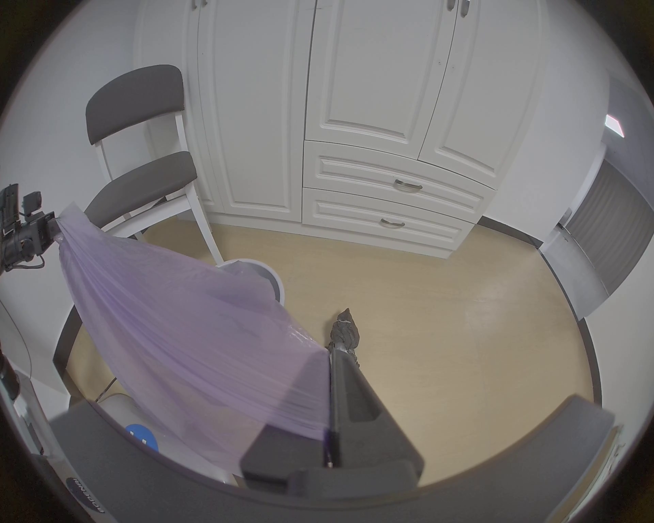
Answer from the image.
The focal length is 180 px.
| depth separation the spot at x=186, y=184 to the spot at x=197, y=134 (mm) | 174 |
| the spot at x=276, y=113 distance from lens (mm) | 460 |
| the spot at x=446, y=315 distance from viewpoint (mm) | 639 |
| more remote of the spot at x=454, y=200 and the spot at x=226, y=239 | spot at x=226, y=239 |
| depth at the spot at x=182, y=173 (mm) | 327 |
